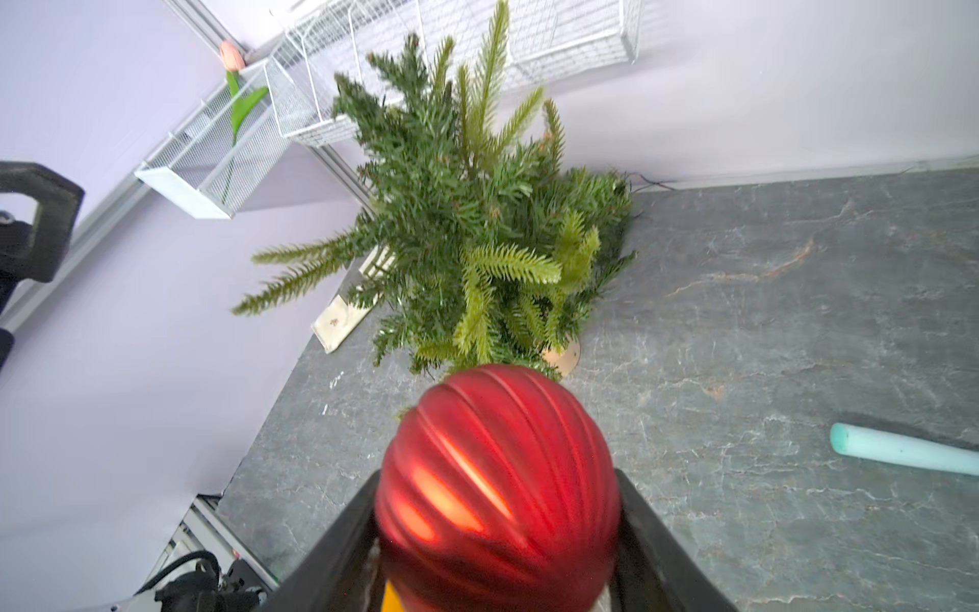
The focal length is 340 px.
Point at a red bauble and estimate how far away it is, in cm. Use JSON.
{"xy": [497, 502], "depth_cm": 6.5}
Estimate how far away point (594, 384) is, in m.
0.455
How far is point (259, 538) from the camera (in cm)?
57.2
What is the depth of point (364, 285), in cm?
26.1
